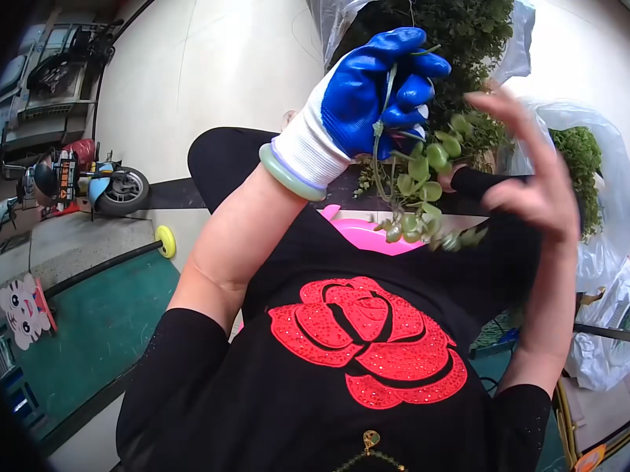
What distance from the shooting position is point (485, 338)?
603 mm

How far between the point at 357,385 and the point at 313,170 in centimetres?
17.8

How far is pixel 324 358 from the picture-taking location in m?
0.171

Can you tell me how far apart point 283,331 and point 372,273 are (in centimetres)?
20.2

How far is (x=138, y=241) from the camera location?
1.188m

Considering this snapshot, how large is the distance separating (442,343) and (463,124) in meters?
0.215

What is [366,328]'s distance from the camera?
0.206 metres

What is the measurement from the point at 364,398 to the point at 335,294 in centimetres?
12.6

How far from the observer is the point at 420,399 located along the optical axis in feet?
0.514

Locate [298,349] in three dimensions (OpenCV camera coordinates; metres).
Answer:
(-0.015, 0.089, 0.177)

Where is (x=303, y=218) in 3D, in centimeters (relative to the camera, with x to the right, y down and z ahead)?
(-2.2, -3.3, 46.3)

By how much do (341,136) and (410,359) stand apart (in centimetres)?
19.7

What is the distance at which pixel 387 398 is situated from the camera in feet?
0.538

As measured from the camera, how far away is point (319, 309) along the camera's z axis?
0.222 meters

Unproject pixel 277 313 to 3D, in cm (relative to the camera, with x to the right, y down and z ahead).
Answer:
(-3.6, 7.2, 21.4)

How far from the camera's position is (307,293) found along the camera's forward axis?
0.285 metres

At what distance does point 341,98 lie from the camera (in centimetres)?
15.1

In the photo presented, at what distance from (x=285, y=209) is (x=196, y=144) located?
11.12 inches
